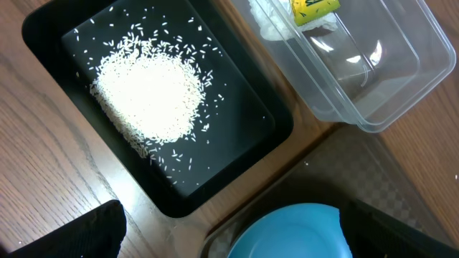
Should the robot move its gripper left or right to get away from the yellow-green wrapper? left
Would translating the black tray at (252, 124) in the image's +x direction increase its horizontal distance from the gripper? (Y/N) Y
Answer up or down. In the frame, which way is the yellow-green wrapper from the black tray at (252, 124)? up
